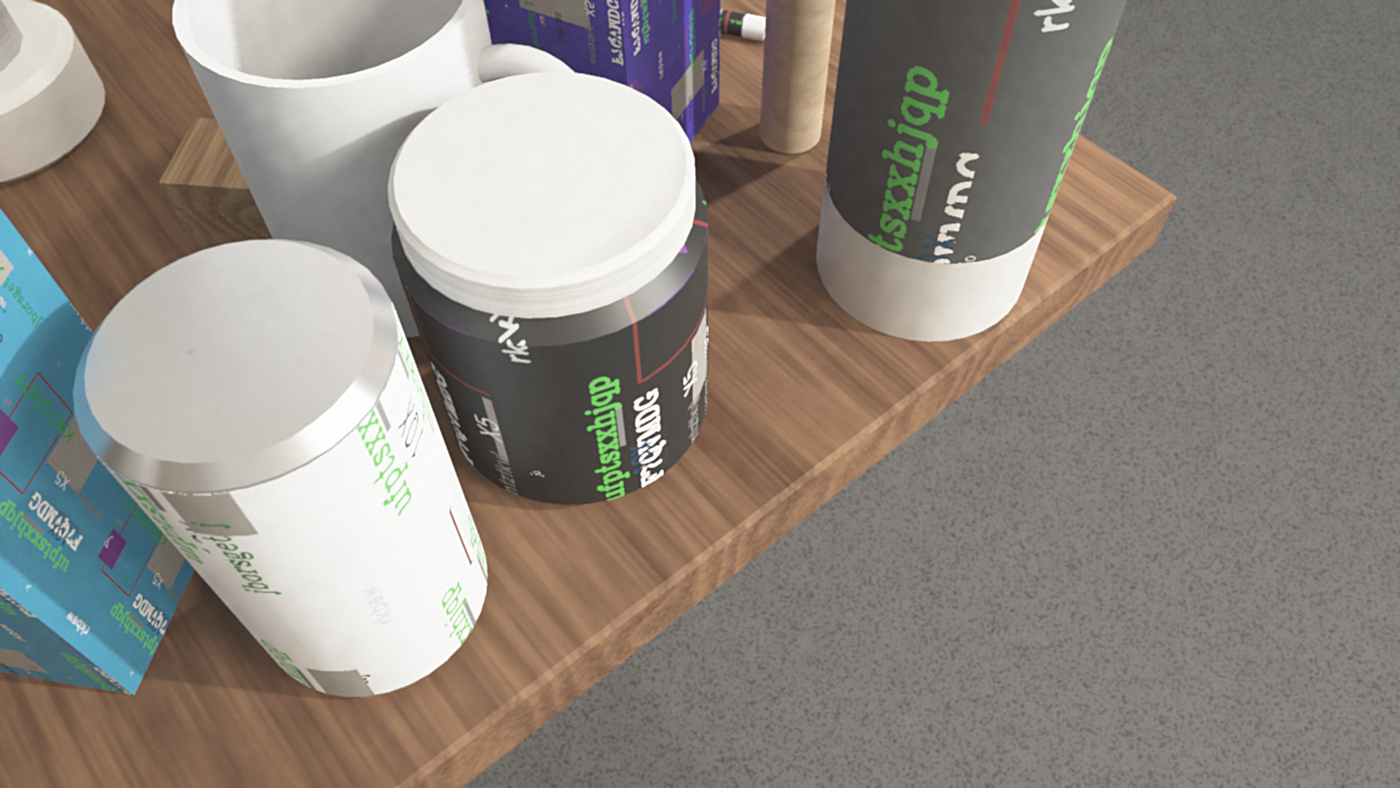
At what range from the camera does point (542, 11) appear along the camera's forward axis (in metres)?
0.35

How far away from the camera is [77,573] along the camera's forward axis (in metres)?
0.27

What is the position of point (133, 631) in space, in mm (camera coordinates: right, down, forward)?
(-157, 66, 301)

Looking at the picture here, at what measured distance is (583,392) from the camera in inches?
11.27

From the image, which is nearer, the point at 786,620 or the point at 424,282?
the point at 424,282

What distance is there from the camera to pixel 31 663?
0.972 ft

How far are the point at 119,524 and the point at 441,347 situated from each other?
9.8 centimetres

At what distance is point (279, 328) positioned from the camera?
22.6 centimetres

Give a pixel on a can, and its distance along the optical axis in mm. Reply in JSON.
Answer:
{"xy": [290, 458], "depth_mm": 210}

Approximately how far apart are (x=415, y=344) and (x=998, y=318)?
0.670 ft

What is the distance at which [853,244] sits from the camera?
35.8cm

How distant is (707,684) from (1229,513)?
525 mm

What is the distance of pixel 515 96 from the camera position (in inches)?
11.49

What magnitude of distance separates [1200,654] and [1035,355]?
0.34 m

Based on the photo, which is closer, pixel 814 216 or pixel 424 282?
pixel 424 282

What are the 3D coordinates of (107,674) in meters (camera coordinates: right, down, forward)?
(-0.160, 0.076, 0.292)

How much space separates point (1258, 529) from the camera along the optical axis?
102.1 centimetres

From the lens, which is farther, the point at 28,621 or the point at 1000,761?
the point at 1000,761
